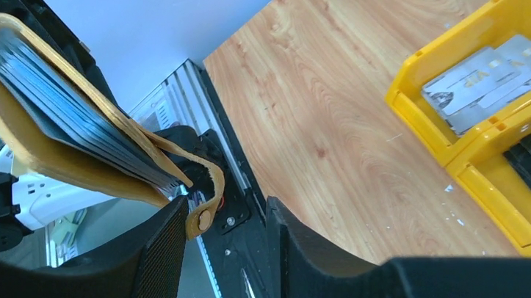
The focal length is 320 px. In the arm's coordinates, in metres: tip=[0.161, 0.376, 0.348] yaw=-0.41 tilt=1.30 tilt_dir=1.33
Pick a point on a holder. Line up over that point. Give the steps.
Holder: at (27, 148)
Where the gripper would land: (366, 258)
Gap right in the image ≈ -0.018 m
Gap up in the image ≈ 0.000 m
Image right, in the arm's axes = (cos(yaw), sin(yaw)) = (cos(-0.41), sin(-0.41)) = (0.917, -0.399)
Image up, in the arm's axes = (-sin(yaw), cos(yaw)) = (0.399, 0.917)
Move = gap right · image right + gap up · image up = -0.018 · (0.917, -0.399) + 0.000 · (0.399, 0.917) = (-0.017, 0.007) m
New position = tip + move = (0.161, 0.376) + (-0.017, 0.007) = (0.144, 0.383) m
Distance to move = √((-0.017)² + 0.007²) = 0.018 m
Lined up already (within 0.02 m)? 0.018 < 0.02, so yes
